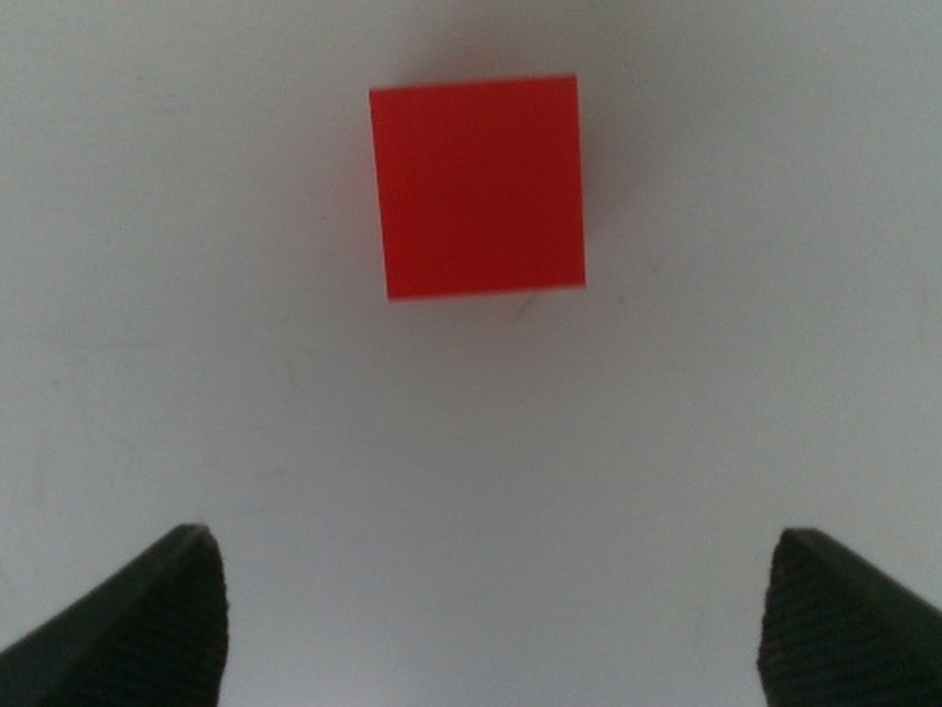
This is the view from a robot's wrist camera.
So if I just push forward from here, do I pass within 2 centimetres of the red cube at column 477, row 140? Write 1 for yes and 0 for no. -> 0
How far ahead of your fingertips is the red cube at column 477, row 140, counting only the way the gripper faces? Reply in plain English. -> I'd say 10.8 centimetres.
